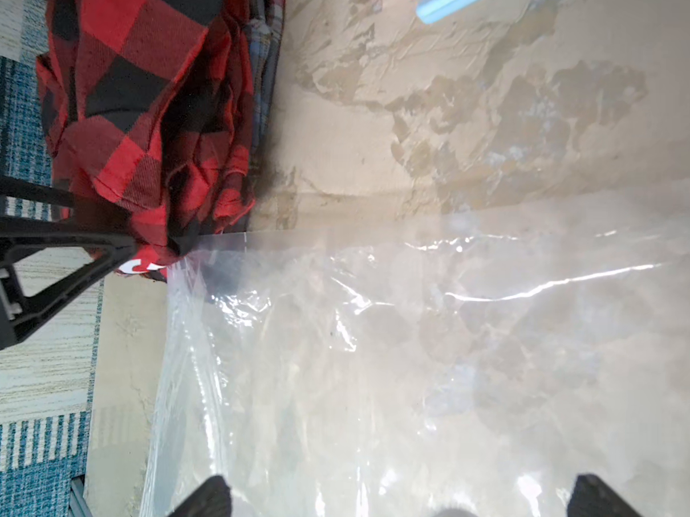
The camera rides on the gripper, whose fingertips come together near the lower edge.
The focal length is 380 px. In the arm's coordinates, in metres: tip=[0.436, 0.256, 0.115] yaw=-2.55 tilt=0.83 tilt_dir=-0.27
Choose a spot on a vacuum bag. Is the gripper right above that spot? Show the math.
Vacuum bag: at (451, 363)
Spot straight below the gripper: (529, 433)
Offset right in the image: about -0.039 m
Offset up in the image: about 0.028 m
Image right, in the arm's axes = (cos(yaw), sin(yaw)) = (cos(-2.55), sin(-2.55)) = (-0.830, -0.558)
Image up, in the arm's axes = (-sin(yaw), cos(yaw)) = (0.558, -0.830)
Move = offset right * image right + offset up * image up = -0.039 * (-0.830, -0.558) + 0.028 * (0.558, -0.830) = (0.048, -0.001) m
Target = tip + move = (0.436, 0.256) + (0.048, -0.001) = (0.484, 0.255) m
Length of the move = sqrt(0.048^2 + (-0.001)^2) = 0.048 m
Lined up (within 0.02 m)? 0.048 >= 0.02, so no
